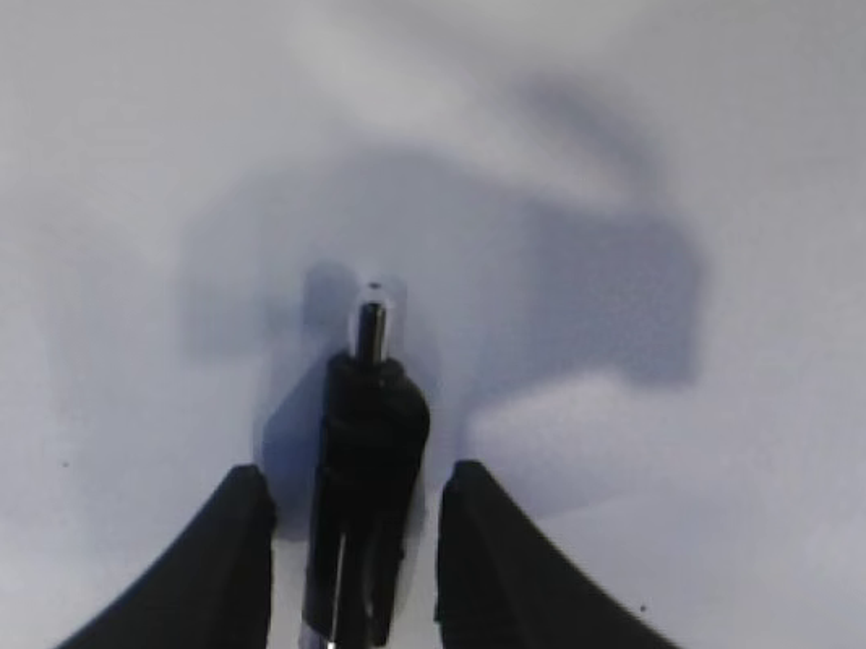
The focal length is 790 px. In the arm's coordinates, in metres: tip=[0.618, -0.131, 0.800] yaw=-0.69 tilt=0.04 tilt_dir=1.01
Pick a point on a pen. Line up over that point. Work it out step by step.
Pen: pixel (357, 498)
Going straight down, the gripper lands at: (350, 486)
Offset right in the picture: about 0.001 m
Offset up in the picture: about 0.001 m
Picture right, in the arm's axes = (cos(yaw), sin(yaw)) = (cos(-0.69), sin(-0.69)) = (0.771, -0.637)
Picture up, in the arm's axes = (-sin(yaw), cos(yaw)) = (0.637, 0.771)
Move = offset right * picture right + offset up * picture up = 0.001 * (0.771, -0.637) + 0.001 * (0.637, 0.771) = (0.001, 0.000) m
New position = tip + move = (0.618, -0.131) + (0.001, 0.000) = (0.619, -0.131) m
Length of the move = sqrt(0.001^2 + 0.000^2) = 0.001 m
Already lined up (within 0.02 m)? 0.001 < 0.02, so yes
